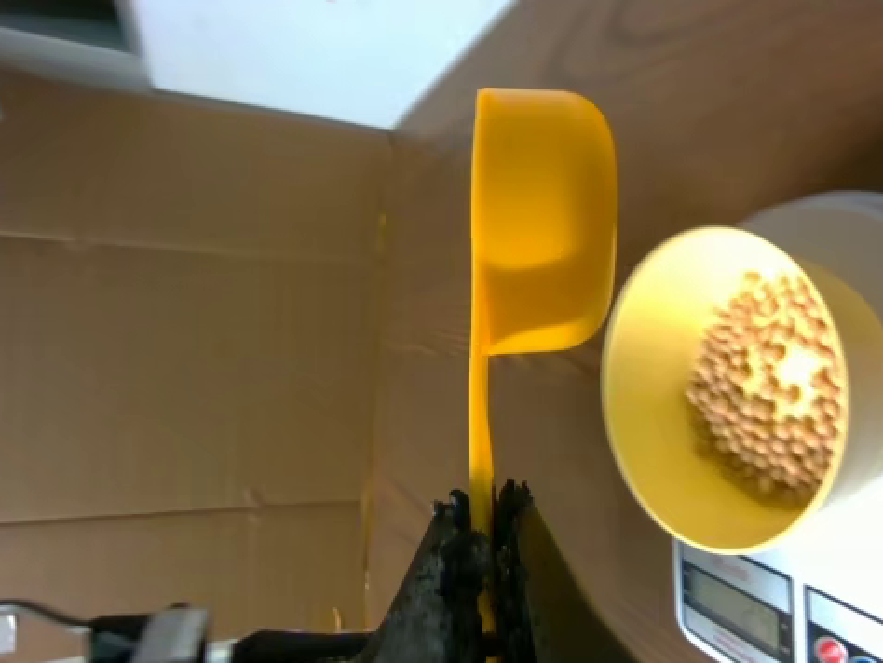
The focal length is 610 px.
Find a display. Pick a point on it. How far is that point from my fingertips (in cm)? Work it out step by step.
Where the fingertips would meet: at (468, 553), depth ~ 9.5 cm
Display: at (733, 606), depth ~ 28.7 cm
Forward = object depth - fingertip depth = 28.7 - 9.5 = 19.2 cm
Right of the fingertips ~ 12.6 cm
Down from the fingertips ~ 9.6 cm
Total distance = sqrt(forward**2 + right**2 + down**2) = sqrt(19.2**2 + 12.6**2 + 9.6**2) = 24.9 cm
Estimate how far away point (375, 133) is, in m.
0.981
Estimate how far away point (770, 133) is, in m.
0.301
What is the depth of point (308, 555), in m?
0.958
